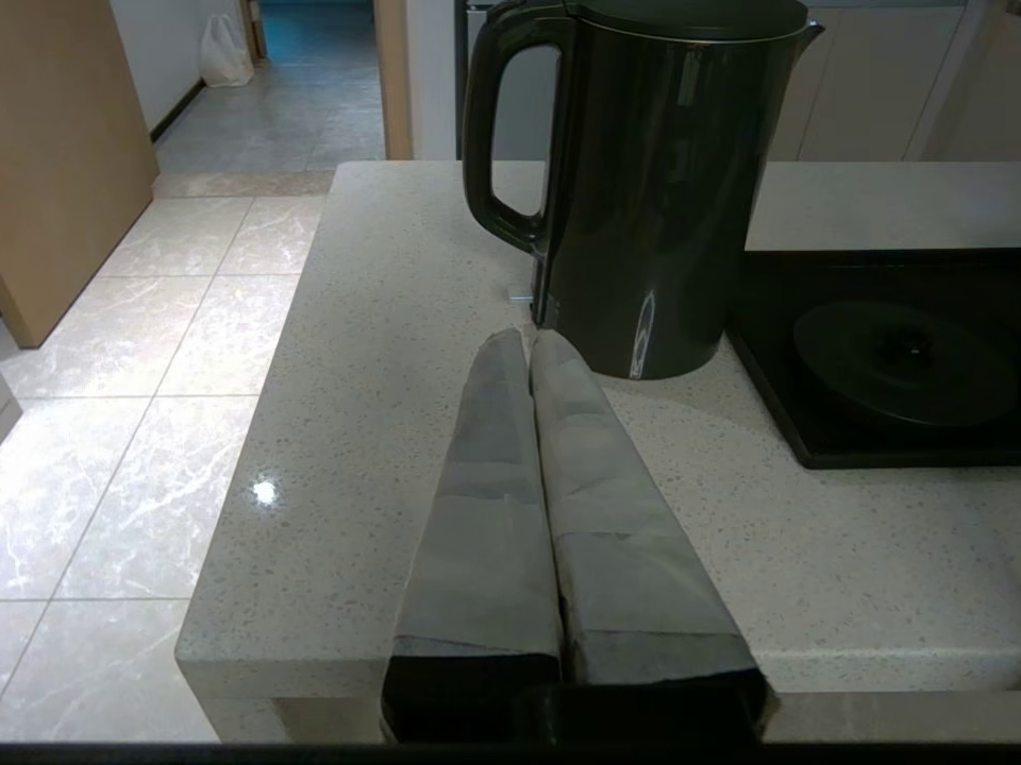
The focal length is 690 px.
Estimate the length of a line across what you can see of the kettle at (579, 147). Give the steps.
Real size ≈ 18.3 cm
Edge pixels: (465, 109), (753, 205)
Size in pixels = √((753 − 465)² + (205 − 109)²) = 304 px
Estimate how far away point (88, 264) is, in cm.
230.8
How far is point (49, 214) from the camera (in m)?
2.062
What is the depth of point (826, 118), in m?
1.810
